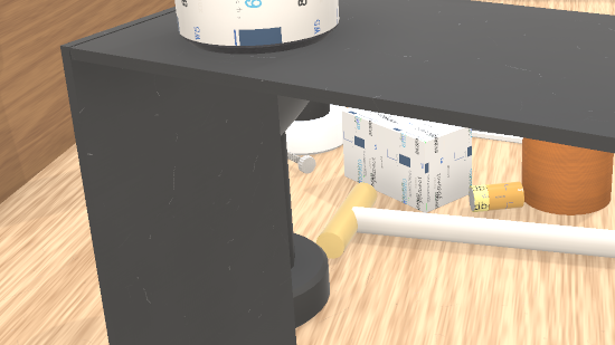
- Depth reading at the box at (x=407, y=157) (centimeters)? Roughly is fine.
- 96 cm
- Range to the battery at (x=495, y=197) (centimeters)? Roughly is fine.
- 94 cm
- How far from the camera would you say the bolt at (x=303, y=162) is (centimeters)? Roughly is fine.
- 106 cm
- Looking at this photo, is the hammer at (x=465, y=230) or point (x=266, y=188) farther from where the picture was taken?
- the hammer at (x=465, y=230)
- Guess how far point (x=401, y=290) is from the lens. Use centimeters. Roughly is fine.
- 83 cm
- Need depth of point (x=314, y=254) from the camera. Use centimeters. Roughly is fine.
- 83 cm
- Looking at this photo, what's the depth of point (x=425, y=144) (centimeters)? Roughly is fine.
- 93 cm
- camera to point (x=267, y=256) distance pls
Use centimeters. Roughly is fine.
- 62 cm
